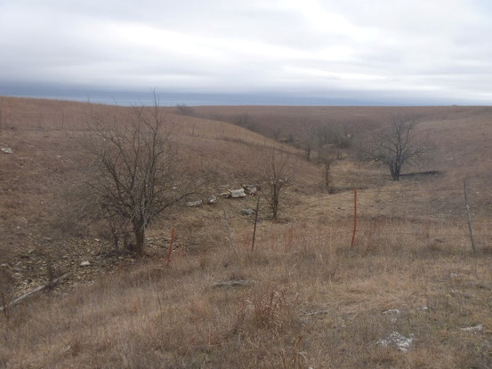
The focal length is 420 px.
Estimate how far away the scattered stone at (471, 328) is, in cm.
494.9
